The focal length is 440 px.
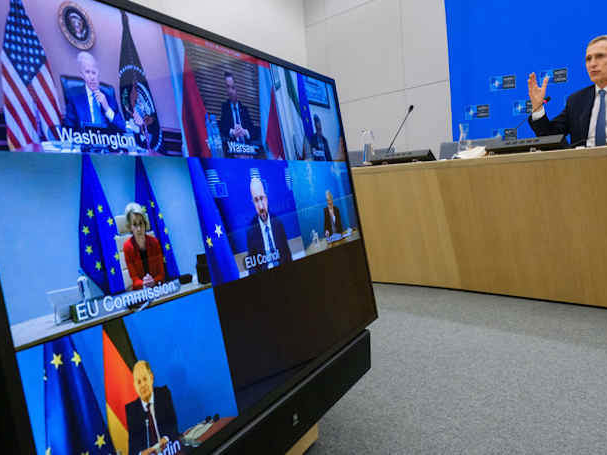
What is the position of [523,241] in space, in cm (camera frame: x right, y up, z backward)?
(117, -7, -224)

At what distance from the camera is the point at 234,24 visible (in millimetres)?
5011

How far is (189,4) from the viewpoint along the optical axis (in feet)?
15.0

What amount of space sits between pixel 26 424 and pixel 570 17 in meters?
4.69

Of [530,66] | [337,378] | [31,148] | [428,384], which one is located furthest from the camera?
[530,66]

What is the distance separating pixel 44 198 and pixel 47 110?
0.09m

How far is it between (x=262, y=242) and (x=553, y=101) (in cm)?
422

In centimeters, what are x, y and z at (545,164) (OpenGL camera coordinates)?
(123, 32, -213)

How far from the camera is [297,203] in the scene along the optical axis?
31.2 inches

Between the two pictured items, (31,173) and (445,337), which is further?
(445,337)

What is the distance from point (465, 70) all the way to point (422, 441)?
4.26m

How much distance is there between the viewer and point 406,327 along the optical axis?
80.1 inches

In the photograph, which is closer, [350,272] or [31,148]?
[31,148]

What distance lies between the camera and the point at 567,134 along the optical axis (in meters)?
3.04

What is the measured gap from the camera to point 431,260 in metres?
2.61

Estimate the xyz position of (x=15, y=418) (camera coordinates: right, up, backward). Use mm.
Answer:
(-248, -165, -395)

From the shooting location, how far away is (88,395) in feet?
1.51

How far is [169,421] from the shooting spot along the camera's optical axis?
525 mm

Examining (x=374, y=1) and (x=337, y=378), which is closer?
(x=337, y=378)

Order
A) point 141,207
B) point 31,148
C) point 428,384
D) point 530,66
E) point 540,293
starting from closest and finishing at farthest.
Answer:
point 31,148
point 141,207
point 428,384
point 540,293
point 530,66

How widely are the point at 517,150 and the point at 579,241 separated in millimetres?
606

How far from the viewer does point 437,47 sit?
4.64m

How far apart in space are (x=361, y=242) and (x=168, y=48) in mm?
560
